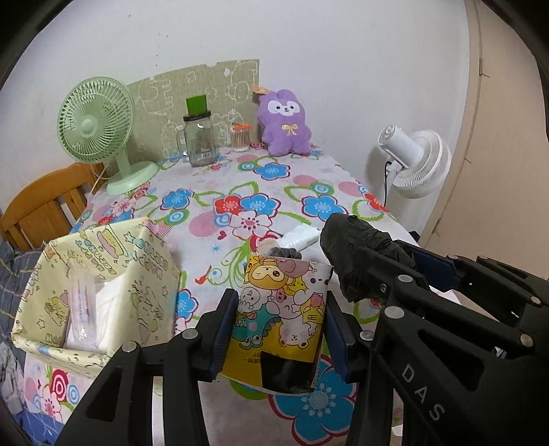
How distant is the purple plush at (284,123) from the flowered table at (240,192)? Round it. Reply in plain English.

About 10 in, straight-line.

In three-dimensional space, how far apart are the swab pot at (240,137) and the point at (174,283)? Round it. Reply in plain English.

~18 in

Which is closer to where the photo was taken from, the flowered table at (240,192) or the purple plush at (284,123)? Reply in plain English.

Pretty sure it's the flowered table.

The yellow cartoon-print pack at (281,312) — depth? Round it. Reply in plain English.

It's about 4 in away.

